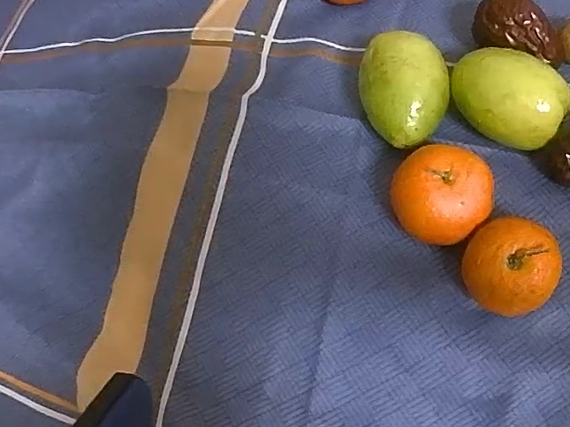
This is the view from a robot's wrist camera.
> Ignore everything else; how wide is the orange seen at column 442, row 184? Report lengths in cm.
3.7 cm, roughly.
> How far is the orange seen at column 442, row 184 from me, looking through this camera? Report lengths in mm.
Its depth is about 182 mm.
